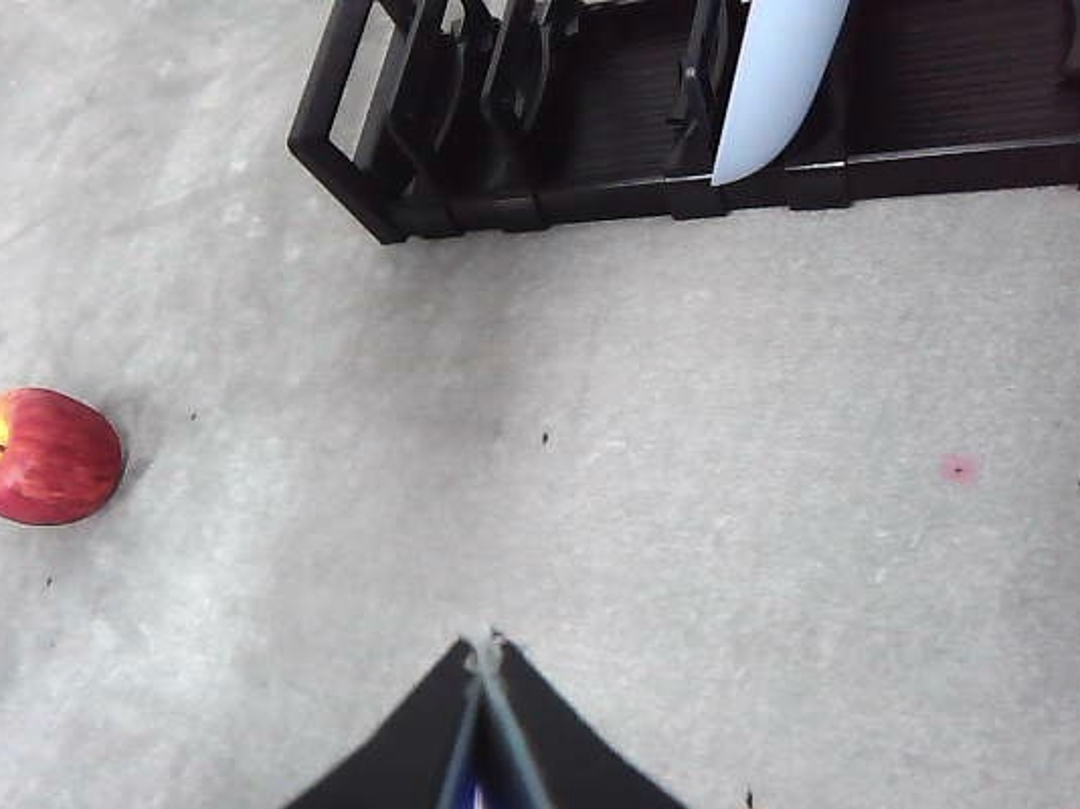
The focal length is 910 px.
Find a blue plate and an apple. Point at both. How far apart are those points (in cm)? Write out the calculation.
Blue plate: at (779, 83), depth ~ 27.4 cm
Apple: at (43, 458), depth ~ 46.2 cm
Offset across the image ~ 33.0 cm
Depth offset = 46.2 - 27.4 = 18.8 cm
Distance = sqrt(offset across the image**2 + depth offset**2) = sqrt(33.0**2 + 18.8**2) = 38.0 cm
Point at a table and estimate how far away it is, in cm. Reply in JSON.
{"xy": [640, 526], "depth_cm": 36.1}
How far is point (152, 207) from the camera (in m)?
0.581
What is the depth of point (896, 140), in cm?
36.0
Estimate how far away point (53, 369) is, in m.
0.570
